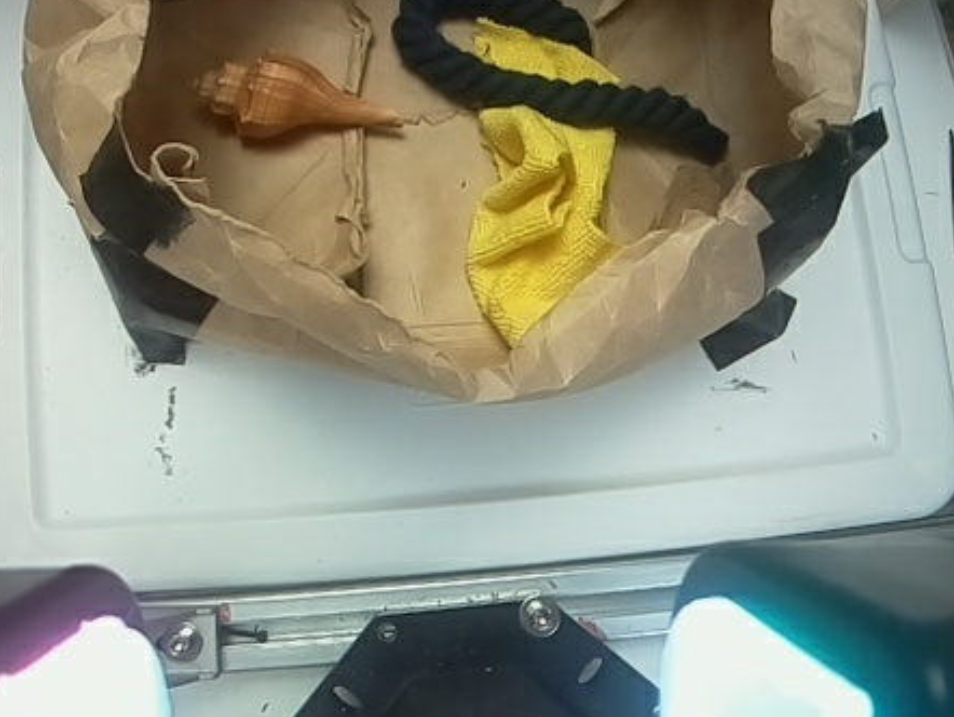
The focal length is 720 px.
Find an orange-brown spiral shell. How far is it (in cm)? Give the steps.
Position in the image: (288, 100)
Endpoints: (294, 57), (305, 132)
Size in pixels = √((305 − 294)² + (132 − 57)²) = 76 px
Physical size ≈ 2.9 cm
Distance from the camera = focal length × physical size ÷ size in pixels = 720 × 2.9 ÷ 76 = 27.5 cm
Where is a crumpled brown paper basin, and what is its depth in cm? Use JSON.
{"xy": [76, 26], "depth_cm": 20.3}
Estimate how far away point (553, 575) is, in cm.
28.9
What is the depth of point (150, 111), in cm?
30.6
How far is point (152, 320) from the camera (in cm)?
25.8
